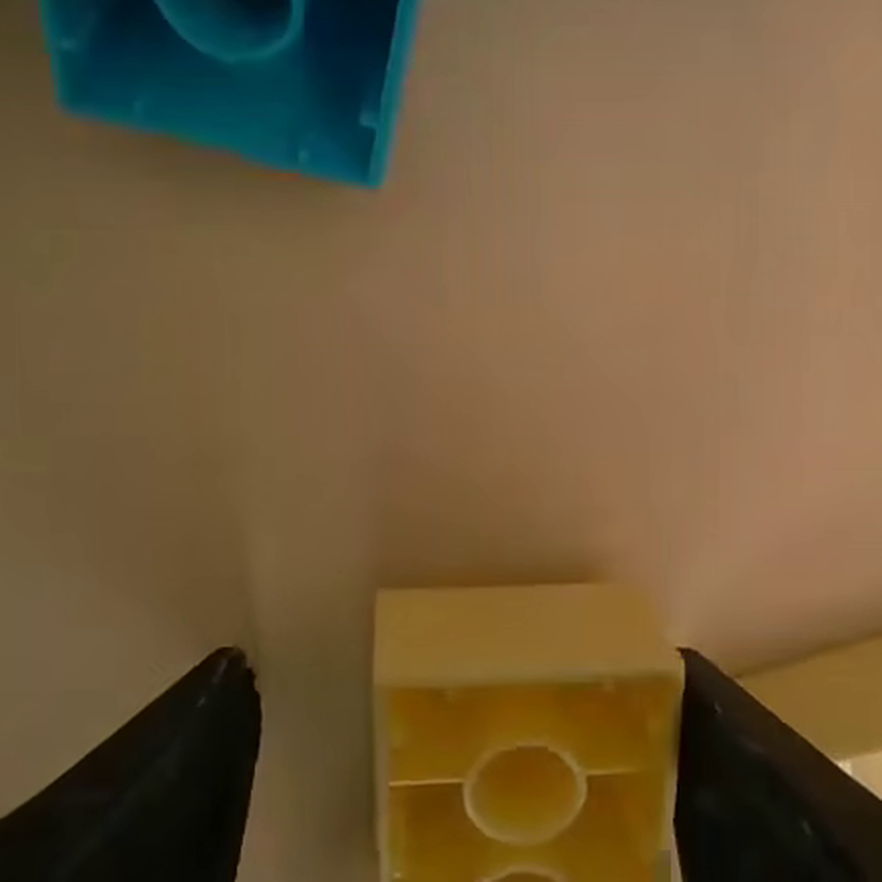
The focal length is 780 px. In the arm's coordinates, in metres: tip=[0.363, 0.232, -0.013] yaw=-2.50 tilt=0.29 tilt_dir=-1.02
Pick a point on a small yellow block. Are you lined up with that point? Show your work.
Small yellow block: pixel (520, 636)
Spot straight below the gripper: (453, 693)
Offset right in the image ~ 0.007 m
Offset up in the image ~ 0.010 m
Image right, in the arm's axes = (cos(yaw), sin(yaw)) = (cos(-2.50), sin(-2.50)) = (-0.801, -0.598)
Image up, in the arm's axes = (-sin(yaw), cos(yaw)) = (0.598, -0.801)
Move = offset right * image right + offset up * image up = 0.007 * (-0.801, -0.598) + 0.010 * (0.598, -0.801) = (0.000, -0.012) m
Goal = tip + move = (0.363, 0.232) + (0.000, -0.012) = (0.363, 0.220) m
Distance to move = sqrt(0.000**2 + (-0.012)**2) = 0.012 m
Lined up (within 0.02 m)? 0.012 < 0.02, so yes
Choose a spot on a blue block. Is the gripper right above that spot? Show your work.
Blue block: pixel (241, 58)
Spot straight below the gripper: (453, 693)
Offset right in the image ~ -0.019 m
Offset up in the image ~ 0.069 m
Image right, in the arm's axes = (cos(yaw), sin(yaw)) = (cos(-2.50), sin(-2.50)) = (-0.801, -0.598)
Image up, in the arm's axes = (-sin(yaw), cos(yaw)) = (0.598, -0.801)
Move = offset right * image right + offset up * image up = -0.019 * (-0.801, -0.598) + 0.069 * (0.598, -0.801) = (0.056, -0.044) m
Goal = tip + move = (0.363, 0.232) + (0.056, -0.044) = (0.419, 0.188) m
Distance to move = sqrt(0.056**2 + (-0.044)**2) = 0.071 m
Lined up (within 0.02 m)? 0.071 >= 0.02, so no
